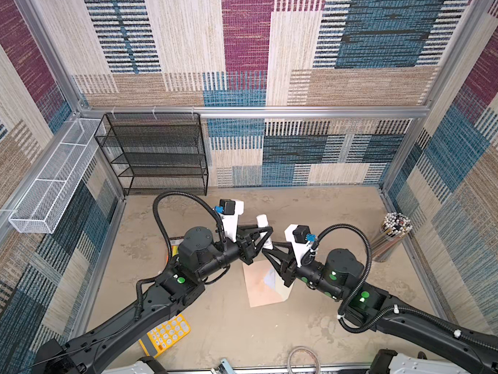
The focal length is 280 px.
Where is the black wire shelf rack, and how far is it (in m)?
(151, 152), 1.117 m
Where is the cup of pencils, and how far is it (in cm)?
(395, 226), 86.2 cm
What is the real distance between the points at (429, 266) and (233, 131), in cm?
87.1
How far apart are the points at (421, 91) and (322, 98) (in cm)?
32.9
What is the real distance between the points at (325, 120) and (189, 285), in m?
0.793
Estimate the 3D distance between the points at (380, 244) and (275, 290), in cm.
38.6
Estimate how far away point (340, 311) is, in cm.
55.5
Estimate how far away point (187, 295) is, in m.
0.546
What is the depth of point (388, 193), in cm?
125.0
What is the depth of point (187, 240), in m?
0.535
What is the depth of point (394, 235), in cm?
86.6
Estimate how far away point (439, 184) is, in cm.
92.8
